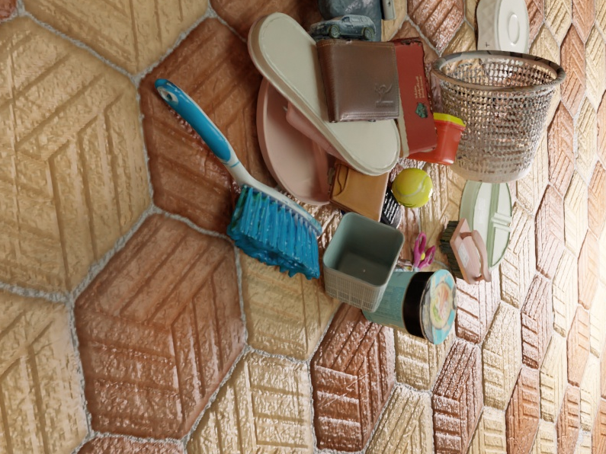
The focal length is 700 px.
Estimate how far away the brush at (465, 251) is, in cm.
129.8
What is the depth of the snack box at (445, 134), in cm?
114.4
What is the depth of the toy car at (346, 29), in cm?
87.0
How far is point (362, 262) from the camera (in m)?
0.911
